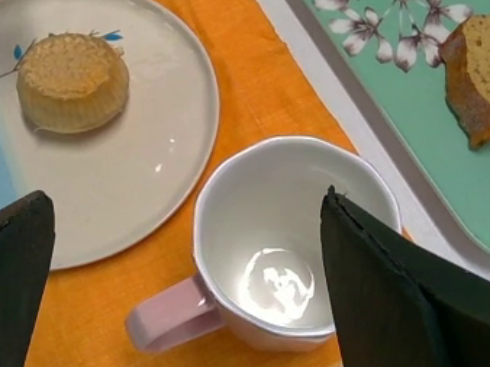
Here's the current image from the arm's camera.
**Ignore everything else; how wide is the small round golden-tan bun?**
My estimate is 6.5 cm.

**distance camera the pink mug**
Roughly 30.9 cm from the viewpoint.

**Straight-line distance, the small round golden-tan bun near (73, 77) to the pink mug near (257, 286)?**
About 15.9 cm.

